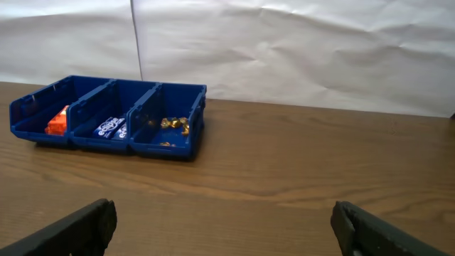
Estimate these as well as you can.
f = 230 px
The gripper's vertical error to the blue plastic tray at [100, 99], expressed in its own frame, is 0.080 m down.
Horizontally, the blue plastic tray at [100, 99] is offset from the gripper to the left.
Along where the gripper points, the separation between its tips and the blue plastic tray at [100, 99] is 0.331 m.
